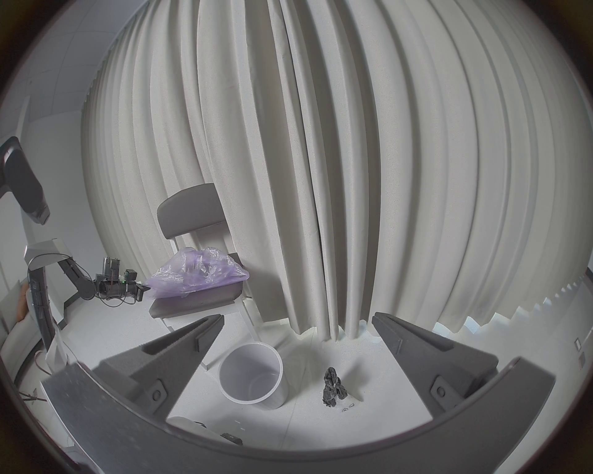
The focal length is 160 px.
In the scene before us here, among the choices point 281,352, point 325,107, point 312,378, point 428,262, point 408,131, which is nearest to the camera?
point 408,131

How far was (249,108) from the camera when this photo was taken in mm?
406

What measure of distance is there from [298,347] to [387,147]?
2.929ft

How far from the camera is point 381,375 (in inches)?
19.31

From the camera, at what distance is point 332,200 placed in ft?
1.619

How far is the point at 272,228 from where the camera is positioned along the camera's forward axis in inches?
22.59

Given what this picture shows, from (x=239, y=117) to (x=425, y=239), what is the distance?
30.36 inches

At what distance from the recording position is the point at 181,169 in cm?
66.7

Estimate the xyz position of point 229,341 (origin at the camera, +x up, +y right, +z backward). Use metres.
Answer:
(-0.570, -0.370, -0.753)

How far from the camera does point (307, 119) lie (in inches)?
14.13

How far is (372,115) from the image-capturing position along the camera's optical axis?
0.366 meters

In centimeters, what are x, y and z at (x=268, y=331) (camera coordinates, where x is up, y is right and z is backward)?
(-51.9, -15.8, -80.9)

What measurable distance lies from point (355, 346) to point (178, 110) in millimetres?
1465

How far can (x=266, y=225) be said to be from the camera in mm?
643

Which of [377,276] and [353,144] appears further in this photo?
[377,276]

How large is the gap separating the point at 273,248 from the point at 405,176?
0.528 m

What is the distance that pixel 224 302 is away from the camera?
1.583ft

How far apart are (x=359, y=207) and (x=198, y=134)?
0.810m

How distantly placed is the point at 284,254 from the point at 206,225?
45.2cm

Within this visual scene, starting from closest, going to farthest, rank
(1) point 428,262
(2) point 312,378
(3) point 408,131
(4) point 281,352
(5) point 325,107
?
(3) point 408,131 < (5) point 325,107 < (1) point 428,262 < (2) point 312,378 < (4) point 281,352

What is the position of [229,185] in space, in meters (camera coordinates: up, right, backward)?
(0.199, -0.252, -0.552)

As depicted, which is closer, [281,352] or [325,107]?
[325,107]

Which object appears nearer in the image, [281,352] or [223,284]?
[223,284]
